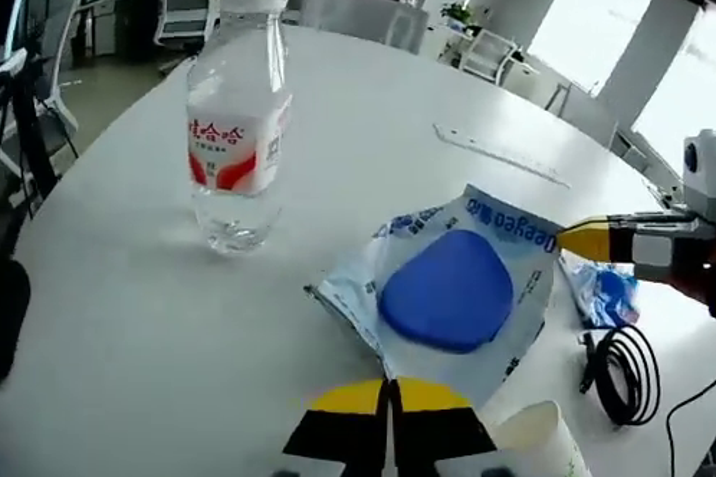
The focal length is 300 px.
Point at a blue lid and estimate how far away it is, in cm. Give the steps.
Position in the image: (449, 299)
Edges: (417, 256), (484, 342)
Size in pixels = √((484 − 417)² + (342 − 256)²) = 109 px
Actual size ≈ 7.4 cm
Depth = focal length × actual size / size in pixels = 300 × 7.4 / 109 = 20.4 cm
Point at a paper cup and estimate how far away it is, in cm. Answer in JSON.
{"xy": [535, 431], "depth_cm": 12.6}
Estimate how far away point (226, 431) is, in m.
0.123
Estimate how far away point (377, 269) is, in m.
0.195
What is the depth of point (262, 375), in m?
0.152
